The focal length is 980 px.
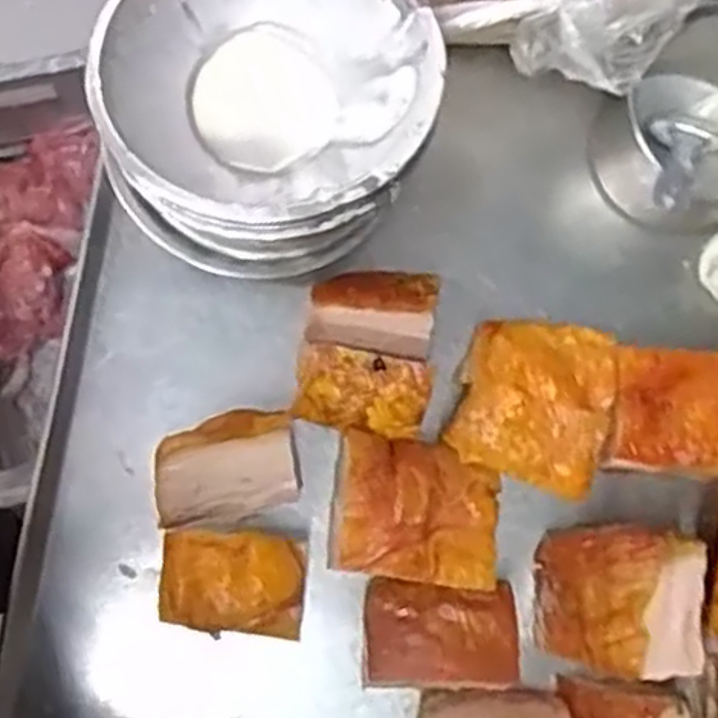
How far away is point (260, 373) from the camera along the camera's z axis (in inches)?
23.33

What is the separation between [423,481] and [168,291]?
19.5 centimetres

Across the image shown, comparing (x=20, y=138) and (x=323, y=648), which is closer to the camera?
(x=323, y=648)

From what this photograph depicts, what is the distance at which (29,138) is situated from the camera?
128.6 cm

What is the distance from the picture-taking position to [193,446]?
0.542 m

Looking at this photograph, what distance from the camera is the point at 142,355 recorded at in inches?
23.47

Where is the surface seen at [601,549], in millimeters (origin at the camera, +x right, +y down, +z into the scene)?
(128, 101, 553)

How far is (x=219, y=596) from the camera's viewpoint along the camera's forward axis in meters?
0.523

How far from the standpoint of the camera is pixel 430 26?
0.500 m

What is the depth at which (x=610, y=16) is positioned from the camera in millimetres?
544

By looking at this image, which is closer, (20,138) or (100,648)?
(100,648)

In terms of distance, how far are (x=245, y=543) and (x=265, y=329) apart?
0.133 meters

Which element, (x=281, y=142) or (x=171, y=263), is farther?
(x=171, y=263)

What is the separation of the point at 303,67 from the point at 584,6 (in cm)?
15.5

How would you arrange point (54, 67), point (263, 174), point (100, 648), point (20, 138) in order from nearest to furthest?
1. point (263, 174)
2. point (100, 648)
3. point (54, 67)
4. point (20, 138)

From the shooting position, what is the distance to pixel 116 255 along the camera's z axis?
0.600 m

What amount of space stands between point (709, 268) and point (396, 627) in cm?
29.0

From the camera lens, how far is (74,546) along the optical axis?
1.886 feet

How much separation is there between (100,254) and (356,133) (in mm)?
189

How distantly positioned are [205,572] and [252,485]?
5.5 centimetres

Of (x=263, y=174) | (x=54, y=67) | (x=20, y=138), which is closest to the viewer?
(x=263, y=174)

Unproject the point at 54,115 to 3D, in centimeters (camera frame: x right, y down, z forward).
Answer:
(-40.2, -32.1, 124.5)

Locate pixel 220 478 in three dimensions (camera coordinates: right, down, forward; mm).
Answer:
(-79, 67, 549)
